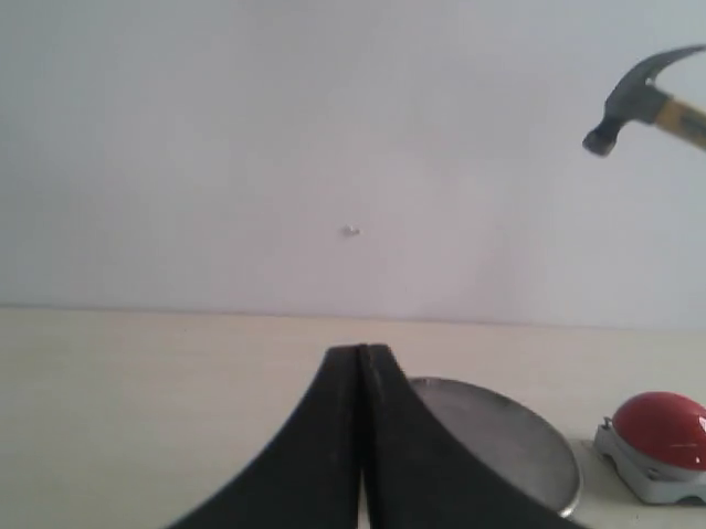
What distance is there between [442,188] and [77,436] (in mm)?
481

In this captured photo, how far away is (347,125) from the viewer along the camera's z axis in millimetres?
645

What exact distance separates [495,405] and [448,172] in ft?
0.956

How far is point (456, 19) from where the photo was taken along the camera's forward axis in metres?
0.620

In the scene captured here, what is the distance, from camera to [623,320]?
83.0 cm

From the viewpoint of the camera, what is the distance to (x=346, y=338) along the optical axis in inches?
27.01

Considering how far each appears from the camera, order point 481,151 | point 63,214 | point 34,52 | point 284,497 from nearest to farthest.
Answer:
point 284,497, point 34,52, point 63,214, point 481,151

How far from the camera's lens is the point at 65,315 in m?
0.659

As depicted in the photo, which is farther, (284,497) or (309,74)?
(309,74)

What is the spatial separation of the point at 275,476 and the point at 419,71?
625 mm

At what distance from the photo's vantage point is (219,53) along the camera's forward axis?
590 millimetres

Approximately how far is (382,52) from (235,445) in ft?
1.461

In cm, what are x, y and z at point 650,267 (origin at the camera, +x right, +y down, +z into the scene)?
(43.1, 0.4, 79.9)

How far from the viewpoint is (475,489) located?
0.067 m

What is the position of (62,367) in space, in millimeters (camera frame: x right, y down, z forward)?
(-292, 103, 556)

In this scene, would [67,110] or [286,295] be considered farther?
[286,295]

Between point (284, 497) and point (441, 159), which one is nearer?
point (284, 497)

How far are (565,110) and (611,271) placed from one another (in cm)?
25.2

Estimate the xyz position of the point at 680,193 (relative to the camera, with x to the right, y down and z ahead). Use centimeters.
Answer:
(45.3, -9.8, 75.9)

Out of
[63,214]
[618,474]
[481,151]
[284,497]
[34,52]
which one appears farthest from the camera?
[481,151]

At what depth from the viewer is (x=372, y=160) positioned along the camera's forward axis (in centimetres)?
66.7

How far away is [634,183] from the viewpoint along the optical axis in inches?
29.19

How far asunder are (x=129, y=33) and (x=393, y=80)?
0.959 ft
